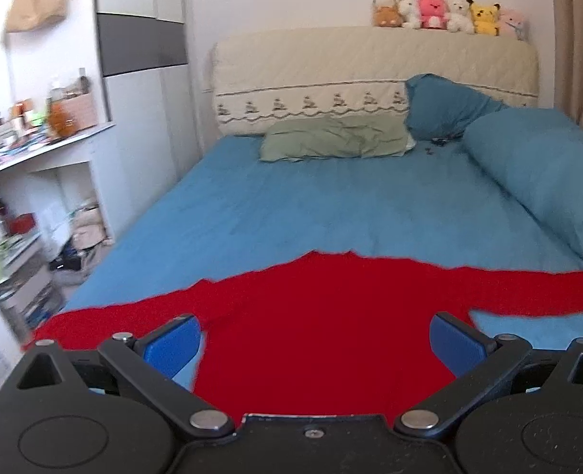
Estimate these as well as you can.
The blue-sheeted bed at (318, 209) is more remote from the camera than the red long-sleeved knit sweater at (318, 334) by 45.2 cm.
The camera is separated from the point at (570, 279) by 57.8 cm.
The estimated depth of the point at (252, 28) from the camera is 172.6 cm.
